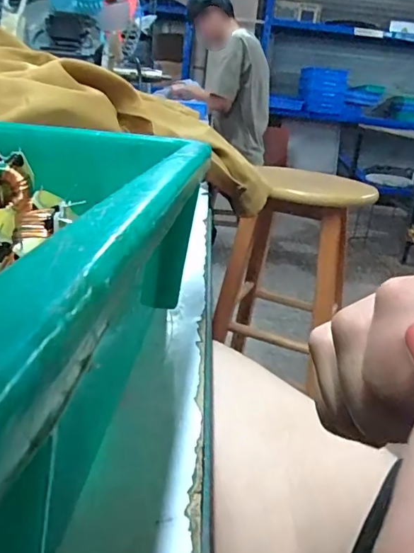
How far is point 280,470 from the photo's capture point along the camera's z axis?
0.956 ft

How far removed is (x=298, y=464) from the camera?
296 millimetres

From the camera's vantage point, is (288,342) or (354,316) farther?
(288,342)

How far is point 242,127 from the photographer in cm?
229.3

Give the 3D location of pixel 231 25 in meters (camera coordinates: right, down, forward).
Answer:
(0.125, -1.269, 2.264)

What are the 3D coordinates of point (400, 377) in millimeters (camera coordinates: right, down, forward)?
(51, 26, 128)

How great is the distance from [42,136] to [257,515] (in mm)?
234

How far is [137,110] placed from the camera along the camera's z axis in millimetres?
532

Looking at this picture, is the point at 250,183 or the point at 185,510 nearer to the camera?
the point at 185,510

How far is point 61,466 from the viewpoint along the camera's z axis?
0.127 metres

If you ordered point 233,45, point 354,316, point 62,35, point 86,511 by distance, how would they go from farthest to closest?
point 233,45, point 62,35, point 354,316, point 86,511

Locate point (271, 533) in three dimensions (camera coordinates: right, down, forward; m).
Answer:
(0.034, 0.135, 0.266)

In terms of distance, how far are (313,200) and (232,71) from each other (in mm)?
1632

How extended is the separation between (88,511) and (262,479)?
0.187 metres

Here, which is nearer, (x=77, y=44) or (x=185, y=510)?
(x=185, y=510)

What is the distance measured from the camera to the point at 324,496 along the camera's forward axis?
0.283 metres

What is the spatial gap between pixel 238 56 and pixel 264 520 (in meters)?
2.216

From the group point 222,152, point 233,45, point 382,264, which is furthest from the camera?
point 382,264

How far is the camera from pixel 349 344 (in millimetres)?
146

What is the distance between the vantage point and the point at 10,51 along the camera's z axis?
0.536 meters

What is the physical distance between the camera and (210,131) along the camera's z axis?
24.62 inches

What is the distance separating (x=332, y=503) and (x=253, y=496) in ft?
0.147

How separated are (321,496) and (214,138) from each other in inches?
18.27
